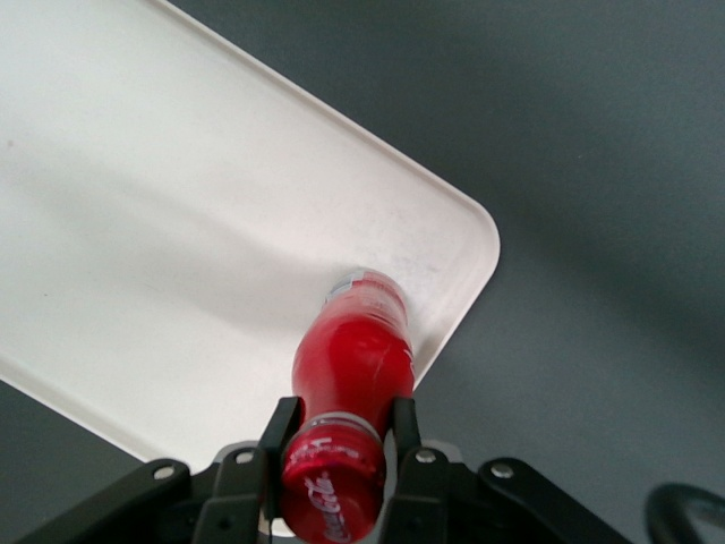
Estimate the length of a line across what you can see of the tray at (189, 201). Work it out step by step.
True size ≈ 27.1 cm
Edge pixels: (68, 416), (285, 79)
Apparent size = sqrt((285 - 68)^2 + (416 - 79)^2) = 401 px
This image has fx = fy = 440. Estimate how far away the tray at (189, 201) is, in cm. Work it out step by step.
Distance = focal length * true size / apparent size = 440 * 27.1 / 401 = 29.7 cm
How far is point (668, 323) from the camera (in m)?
0.29
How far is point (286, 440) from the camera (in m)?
0.13
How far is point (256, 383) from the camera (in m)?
0.30
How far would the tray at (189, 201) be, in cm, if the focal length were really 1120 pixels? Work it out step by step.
Distance = focal length * true size / apparent size = 1120 * 27.1 / 401 = 75.7 cm
